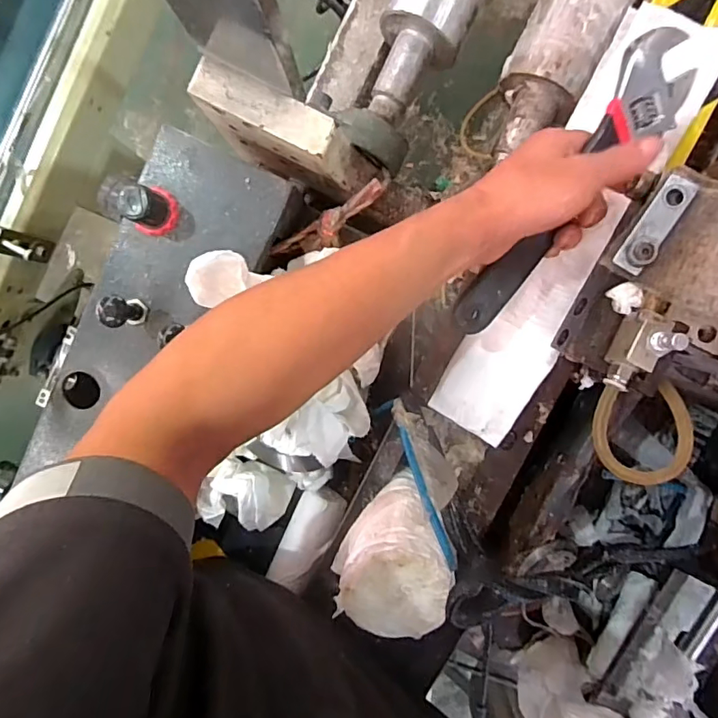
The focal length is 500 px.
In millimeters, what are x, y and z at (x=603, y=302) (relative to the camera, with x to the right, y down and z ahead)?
(168, -39, 343)

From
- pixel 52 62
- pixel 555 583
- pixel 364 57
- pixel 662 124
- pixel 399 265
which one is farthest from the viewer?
pixel 52 62

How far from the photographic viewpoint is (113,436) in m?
0.244

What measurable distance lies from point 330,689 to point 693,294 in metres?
0.313

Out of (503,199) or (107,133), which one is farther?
(107,133)

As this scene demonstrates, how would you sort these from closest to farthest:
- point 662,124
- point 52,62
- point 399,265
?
point 399,265, point 662,124, point 52,62

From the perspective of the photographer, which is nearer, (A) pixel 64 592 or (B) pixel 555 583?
(A) pixel 64 592

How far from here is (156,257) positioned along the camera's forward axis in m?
0.393

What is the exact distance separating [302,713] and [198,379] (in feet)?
0.598

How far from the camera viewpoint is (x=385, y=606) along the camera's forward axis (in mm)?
355

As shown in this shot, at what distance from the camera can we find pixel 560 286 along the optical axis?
0.388 metres

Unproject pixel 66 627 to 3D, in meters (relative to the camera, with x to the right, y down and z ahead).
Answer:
(-0.098, 0.090, 0.167)

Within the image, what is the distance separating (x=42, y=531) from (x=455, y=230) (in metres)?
0.251

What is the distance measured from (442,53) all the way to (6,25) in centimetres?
51.2

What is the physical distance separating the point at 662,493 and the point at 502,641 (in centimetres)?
26.8

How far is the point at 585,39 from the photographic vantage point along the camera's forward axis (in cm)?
38.5

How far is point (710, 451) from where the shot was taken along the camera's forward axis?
541 mm

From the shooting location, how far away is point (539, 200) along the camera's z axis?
0.977 feet

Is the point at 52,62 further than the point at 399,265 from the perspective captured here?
Yes

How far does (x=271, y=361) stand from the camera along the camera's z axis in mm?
266

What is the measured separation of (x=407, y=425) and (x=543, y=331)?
0.130 m

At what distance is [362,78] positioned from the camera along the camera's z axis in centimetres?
47.2

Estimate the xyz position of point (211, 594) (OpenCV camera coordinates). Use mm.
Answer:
(-106, 169, 355)
